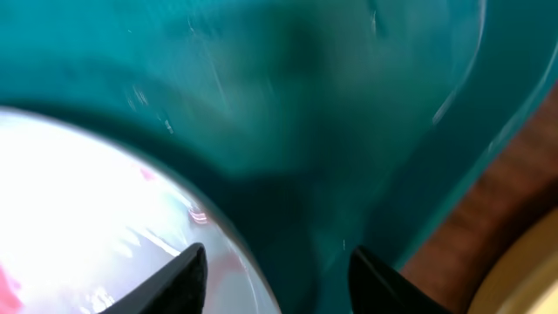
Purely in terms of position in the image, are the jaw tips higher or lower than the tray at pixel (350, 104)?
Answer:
Lower.
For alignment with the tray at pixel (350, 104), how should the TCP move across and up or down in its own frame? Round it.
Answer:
Right: 3 centimeters, up: 5 centimeters.
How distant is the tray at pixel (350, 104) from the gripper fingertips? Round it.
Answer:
Roughly 6 centimeters.
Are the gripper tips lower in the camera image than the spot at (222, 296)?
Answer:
No.
